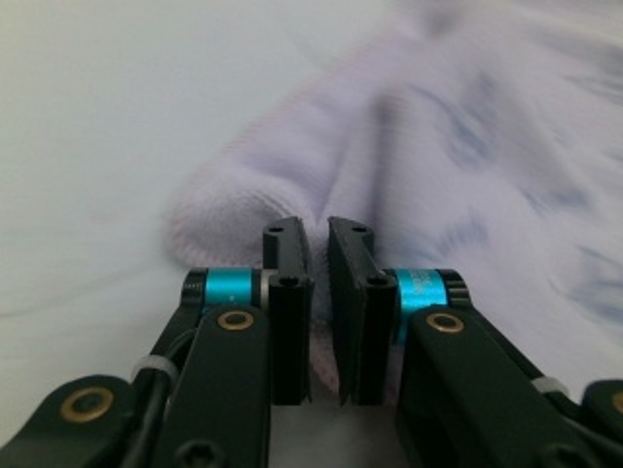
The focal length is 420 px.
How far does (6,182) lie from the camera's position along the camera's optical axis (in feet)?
0.390

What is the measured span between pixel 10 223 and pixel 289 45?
0.121 m

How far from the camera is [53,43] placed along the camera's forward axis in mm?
153

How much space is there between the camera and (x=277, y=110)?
149 millimetres

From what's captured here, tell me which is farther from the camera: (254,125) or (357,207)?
(254,125)

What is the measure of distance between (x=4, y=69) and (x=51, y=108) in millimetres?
29

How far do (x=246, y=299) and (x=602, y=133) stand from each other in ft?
0.532

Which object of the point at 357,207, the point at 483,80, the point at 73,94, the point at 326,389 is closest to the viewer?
the point at 326,389

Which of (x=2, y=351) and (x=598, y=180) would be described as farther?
(x=598, y=180)

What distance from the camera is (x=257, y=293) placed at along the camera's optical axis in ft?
0.260

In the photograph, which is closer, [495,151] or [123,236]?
[123,236]

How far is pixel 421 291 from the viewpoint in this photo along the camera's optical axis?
0.081 metres

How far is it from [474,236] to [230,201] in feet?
0.209

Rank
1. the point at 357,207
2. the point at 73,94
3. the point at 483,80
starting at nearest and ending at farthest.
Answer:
the point at 357,207
the point at 73,94
the point at 483,80

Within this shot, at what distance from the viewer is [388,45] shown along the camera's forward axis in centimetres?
17.7

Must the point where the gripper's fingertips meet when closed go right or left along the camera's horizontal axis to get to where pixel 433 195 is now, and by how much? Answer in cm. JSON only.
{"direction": "right", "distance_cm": 3.3}

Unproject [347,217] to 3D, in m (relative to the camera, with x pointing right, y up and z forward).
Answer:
(0.009, 0.004, 0.111)

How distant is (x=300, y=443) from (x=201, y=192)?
0.068 metres

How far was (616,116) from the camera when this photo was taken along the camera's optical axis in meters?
0.179

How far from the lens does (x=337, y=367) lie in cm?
8.8

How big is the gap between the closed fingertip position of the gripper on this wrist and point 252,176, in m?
0.027

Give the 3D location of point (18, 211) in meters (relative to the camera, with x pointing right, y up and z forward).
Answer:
(-0.085, 0.007, 0.115)

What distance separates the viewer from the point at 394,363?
0.083m

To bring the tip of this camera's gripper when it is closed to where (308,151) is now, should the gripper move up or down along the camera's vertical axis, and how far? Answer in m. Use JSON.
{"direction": "up", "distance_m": 0.032}

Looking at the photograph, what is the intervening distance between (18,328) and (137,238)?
3.7cm

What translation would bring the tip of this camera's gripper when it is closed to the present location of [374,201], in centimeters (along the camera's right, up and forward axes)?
(1.7, 1.5, 0.1)

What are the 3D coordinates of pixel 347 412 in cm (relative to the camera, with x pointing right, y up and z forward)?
(0.8, -4.0, 9.7)
